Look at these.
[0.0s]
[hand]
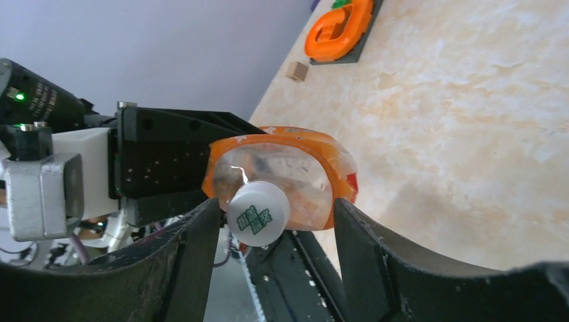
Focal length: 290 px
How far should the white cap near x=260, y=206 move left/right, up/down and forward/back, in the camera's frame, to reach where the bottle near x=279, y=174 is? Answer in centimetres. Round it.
right 1 cm, up 1 cm and forward 4 cm
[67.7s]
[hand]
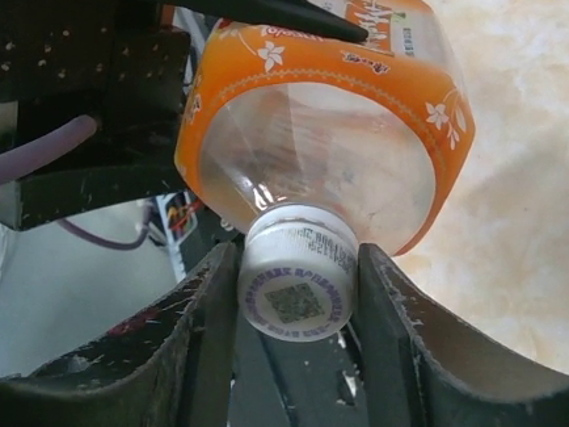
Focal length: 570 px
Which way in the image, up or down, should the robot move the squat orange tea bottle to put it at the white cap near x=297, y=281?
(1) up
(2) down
(2)
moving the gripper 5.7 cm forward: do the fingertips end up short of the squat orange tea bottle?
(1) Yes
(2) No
(2)
